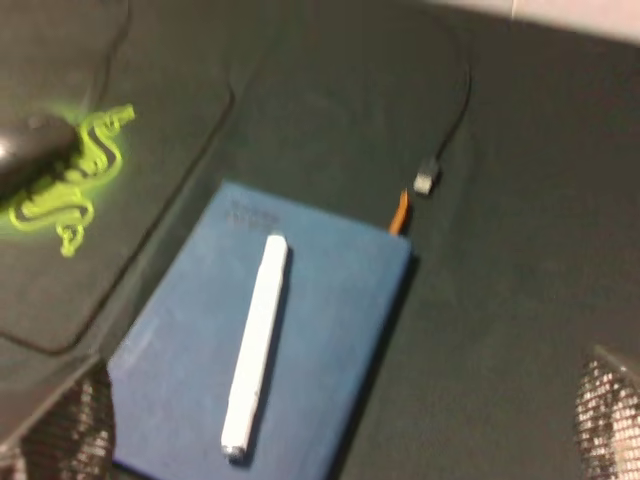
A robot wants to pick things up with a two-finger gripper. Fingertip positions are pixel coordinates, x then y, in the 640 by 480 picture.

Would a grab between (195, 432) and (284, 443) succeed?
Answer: No

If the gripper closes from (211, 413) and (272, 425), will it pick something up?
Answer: No

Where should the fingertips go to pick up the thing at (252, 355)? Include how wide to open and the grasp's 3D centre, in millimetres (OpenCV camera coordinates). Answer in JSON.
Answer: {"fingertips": [[230, 333], [288, 338]], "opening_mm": 39, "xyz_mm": [-41, 62, 401]}

